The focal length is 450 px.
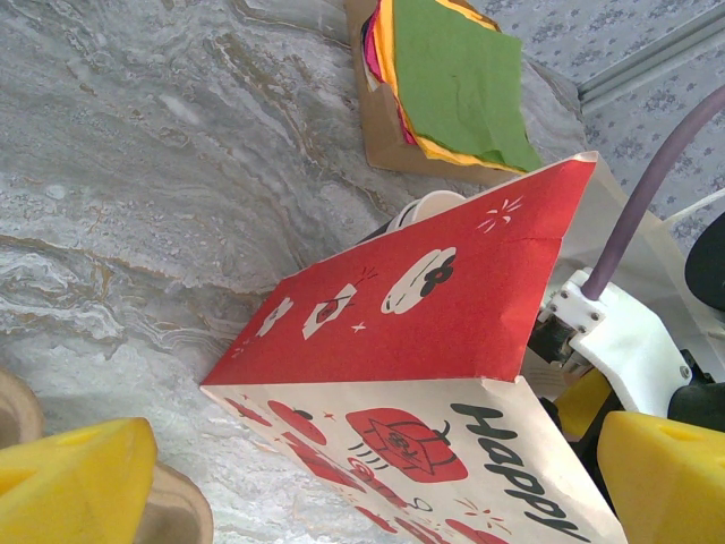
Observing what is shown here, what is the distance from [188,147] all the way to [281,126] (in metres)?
0.092

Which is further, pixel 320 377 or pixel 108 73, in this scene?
pixel 108 73

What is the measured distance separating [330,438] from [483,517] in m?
0.084

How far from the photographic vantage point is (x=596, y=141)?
0.850m

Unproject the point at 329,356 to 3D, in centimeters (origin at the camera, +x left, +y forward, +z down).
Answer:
(1.7, 19.6, 3.7)

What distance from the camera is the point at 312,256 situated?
39.9cm

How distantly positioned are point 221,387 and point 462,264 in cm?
19.5

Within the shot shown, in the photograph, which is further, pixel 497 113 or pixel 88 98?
pixel 497 113

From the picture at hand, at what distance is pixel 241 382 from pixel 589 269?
0.197 metres

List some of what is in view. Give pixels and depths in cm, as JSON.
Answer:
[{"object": "red-and-white paper bag", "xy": [419, 306], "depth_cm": 16.5}]

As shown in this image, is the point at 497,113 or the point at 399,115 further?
the point at 497,113

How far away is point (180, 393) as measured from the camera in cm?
31.2

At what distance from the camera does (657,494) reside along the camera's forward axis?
0.248 ft

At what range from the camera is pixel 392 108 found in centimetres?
42.5

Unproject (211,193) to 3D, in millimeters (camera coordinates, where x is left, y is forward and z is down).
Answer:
(126, 356, -64)

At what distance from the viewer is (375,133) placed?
446 millimetres

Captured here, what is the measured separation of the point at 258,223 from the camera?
0.375 metres

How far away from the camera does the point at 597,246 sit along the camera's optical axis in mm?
215
